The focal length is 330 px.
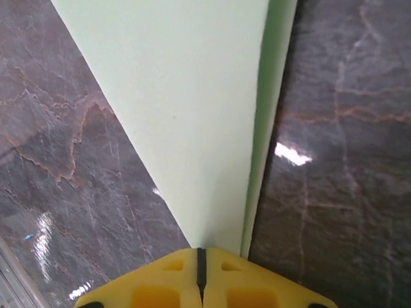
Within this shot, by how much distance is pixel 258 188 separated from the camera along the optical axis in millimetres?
75

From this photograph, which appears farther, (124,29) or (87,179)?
(87,179)

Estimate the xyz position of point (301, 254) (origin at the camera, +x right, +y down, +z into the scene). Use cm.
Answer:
(2.1, 2.2, 7.3)

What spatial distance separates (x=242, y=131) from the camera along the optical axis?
7.2 centimetres

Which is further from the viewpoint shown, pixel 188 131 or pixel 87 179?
pixel 87 179

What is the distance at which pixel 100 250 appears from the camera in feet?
0.470

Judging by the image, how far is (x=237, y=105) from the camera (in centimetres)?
7.1

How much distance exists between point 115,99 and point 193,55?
0.127 ft

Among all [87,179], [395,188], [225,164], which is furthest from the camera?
[87,179]

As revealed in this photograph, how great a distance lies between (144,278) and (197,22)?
5.8 centimetres

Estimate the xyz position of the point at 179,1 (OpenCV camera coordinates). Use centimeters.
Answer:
(-0.6, -3.4, 7.2)

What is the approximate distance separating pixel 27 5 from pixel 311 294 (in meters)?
0.138

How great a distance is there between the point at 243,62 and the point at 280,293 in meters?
0.048

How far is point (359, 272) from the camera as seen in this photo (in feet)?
0.214

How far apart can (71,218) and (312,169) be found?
12.5cm

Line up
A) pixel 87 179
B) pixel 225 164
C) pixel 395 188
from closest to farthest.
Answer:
1. pixel 395 188
2. pixel 225 164
3. pixel 87 179

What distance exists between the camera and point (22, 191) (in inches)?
7.62

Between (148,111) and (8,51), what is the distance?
101mm

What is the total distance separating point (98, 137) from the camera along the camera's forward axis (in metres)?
0.117

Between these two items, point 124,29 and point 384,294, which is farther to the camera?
point 124,29

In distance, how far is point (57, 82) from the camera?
0.414ft

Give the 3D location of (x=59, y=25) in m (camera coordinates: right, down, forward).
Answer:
(-0.051, -0.045, 0.113)

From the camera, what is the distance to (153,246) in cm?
11.3
